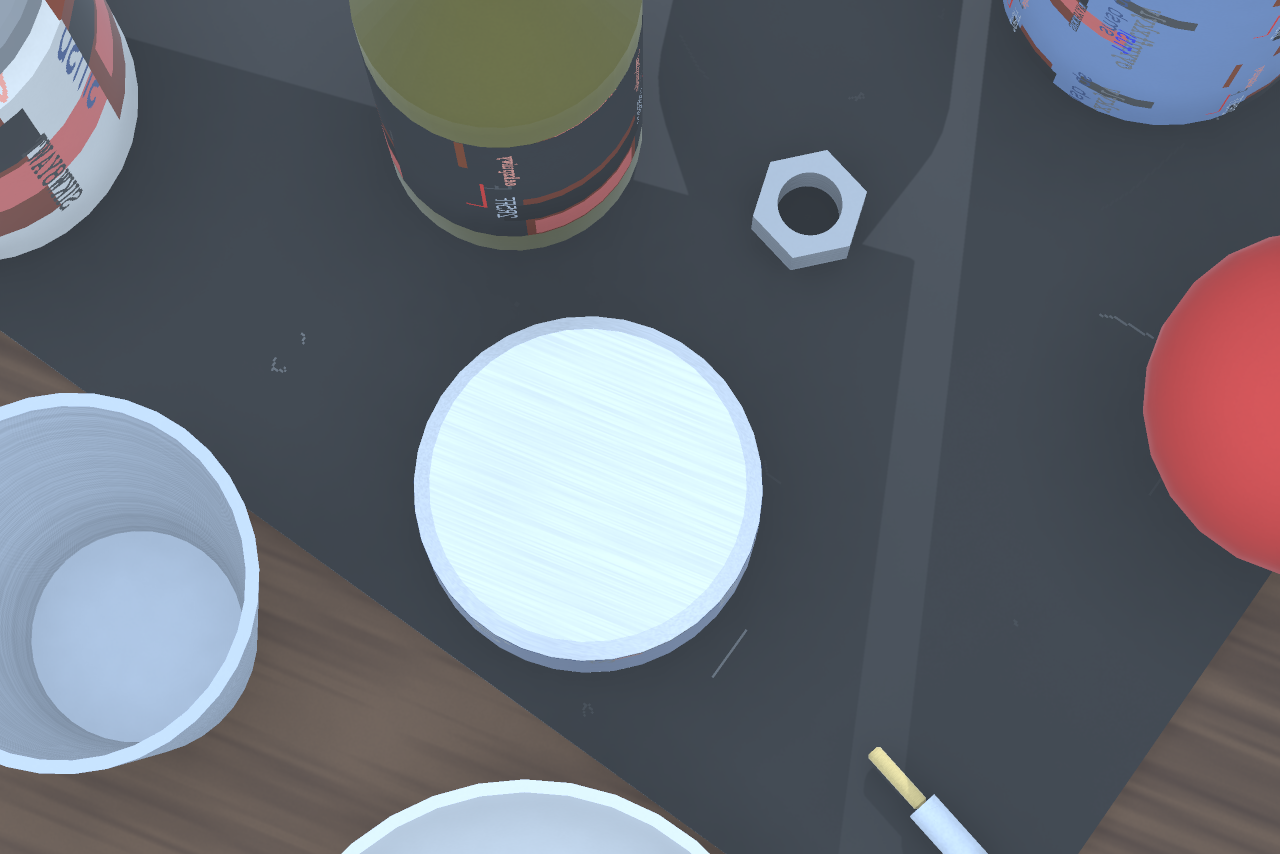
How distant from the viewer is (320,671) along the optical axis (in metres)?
0.80

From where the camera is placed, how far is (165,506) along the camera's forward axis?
77.5cm

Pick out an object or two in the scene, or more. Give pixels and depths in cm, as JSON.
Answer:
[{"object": "nut", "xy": [819, 177], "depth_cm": 81.1}, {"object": "cup", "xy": [116, 585], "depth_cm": 80.0}]

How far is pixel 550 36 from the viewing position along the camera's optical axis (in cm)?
69.1

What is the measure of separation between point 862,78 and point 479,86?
16.0 centimetres

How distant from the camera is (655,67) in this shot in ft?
2.71

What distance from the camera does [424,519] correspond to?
0.77m

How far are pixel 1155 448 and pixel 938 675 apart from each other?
82 mm

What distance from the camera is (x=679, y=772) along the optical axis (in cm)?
79.3

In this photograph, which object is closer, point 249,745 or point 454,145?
point 454,145

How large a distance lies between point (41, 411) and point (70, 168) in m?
0.09

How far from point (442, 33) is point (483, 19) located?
0.037 ft

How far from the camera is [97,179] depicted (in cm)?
80.1

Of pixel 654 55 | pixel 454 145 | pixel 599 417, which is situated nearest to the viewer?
pixel 454 145

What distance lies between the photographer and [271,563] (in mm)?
805

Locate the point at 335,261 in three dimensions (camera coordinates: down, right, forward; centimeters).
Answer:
(-4.2, -7.8, 81.7)

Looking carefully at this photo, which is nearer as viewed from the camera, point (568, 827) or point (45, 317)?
point (568, 827)

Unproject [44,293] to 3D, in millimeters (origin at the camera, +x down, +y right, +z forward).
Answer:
(-34, -153, 816)
